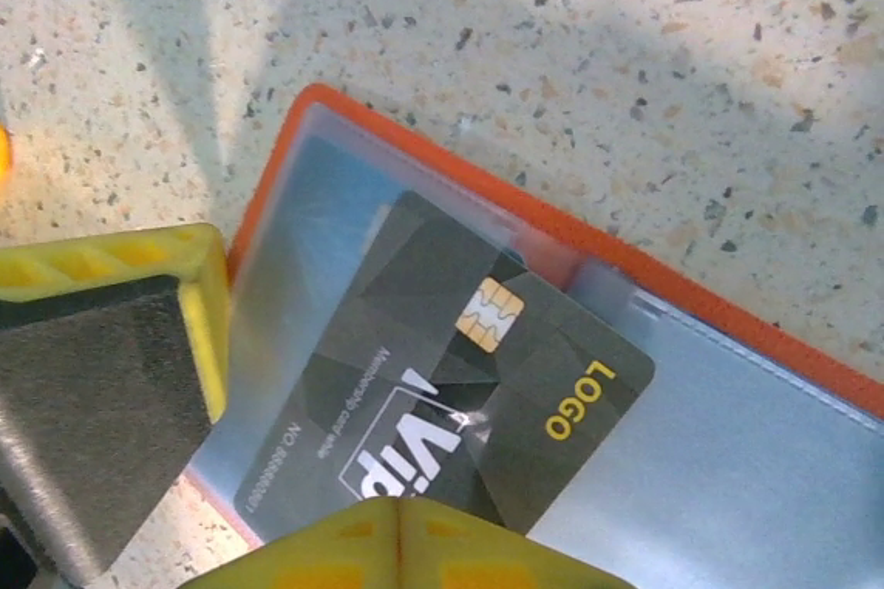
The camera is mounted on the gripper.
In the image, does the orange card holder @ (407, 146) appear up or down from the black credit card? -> Up
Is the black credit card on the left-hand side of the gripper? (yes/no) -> No
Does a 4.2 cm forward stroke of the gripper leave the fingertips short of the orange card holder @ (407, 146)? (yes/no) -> Yes
